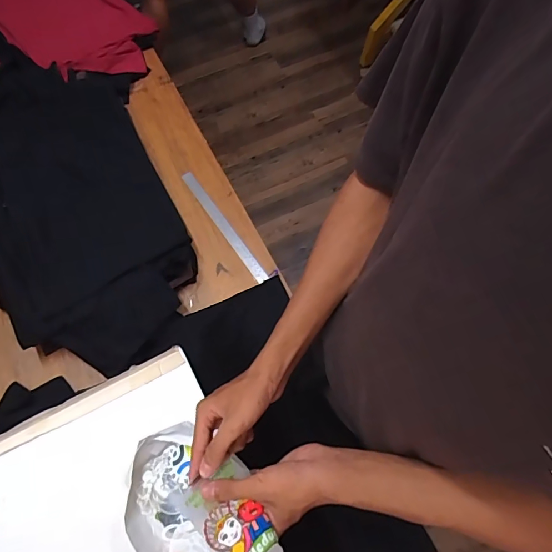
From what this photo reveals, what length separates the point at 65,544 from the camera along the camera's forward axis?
545 millimetres

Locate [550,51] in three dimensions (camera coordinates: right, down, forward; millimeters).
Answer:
(136, -113, 214)

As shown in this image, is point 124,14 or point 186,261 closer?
point 186,261

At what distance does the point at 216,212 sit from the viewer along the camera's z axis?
89.4cm

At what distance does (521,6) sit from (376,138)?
0.200m

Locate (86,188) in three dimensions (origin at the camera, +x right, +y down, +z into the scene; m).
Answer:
(-0.412, -0.190, 0.836)

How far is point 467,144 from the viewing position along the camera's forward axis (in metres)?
0.256

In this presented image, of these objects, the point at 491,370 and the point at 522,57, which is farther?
the point at 491,370

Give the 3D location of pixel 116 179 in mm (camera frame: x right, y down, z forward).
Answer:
(-360, -219, 874)

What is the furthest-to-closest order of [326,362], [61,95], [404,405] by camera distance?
[61,95]
[326,362]
[404,405]

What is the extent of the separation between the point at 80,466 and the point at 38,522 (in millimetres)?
85

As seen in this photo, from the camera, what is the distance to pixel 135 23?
108.1 cm

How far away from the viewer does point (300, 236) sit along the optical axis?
175.9 cm

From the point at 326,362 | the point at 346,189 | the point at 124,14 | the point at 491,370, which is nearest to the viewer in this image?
the point at 491,370

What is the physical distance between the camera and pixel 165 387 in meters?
0.612

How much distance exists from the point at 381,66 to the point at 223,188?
55.3cm

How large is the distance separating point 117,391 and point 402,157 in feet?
1.648

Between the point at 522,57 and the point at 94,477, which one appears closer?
the point at 522,57

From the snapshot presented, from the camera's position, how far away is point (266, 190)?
1824mm

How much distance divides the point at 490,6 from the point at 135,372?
23.31 inches

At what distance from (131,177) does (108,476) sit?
0.608 metres

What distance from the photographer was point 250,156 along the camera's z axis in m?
1.866

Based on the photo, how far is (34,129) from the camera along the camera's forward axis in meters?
0.835
